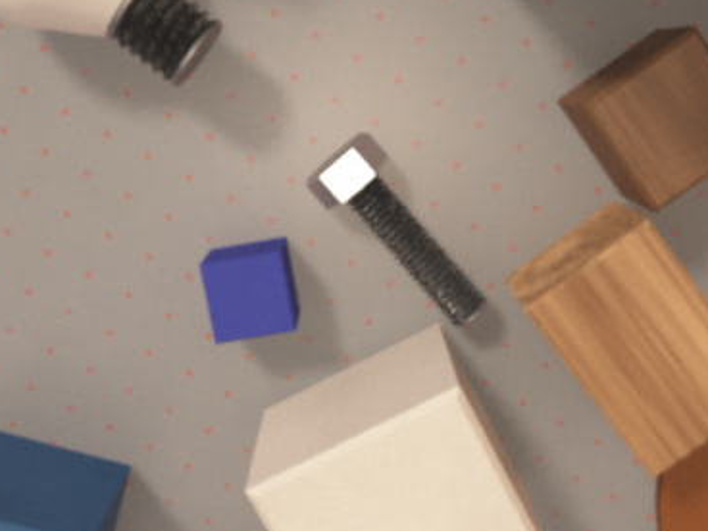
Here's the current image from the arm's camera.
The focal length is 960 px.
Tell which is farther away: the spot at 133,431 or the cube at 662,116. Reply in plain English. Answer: The spot at 133,431.
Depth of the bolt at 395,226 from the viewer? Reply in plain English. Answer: Depth: 0.208 m.
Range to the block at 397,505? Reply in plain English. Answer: About 0.184 m.
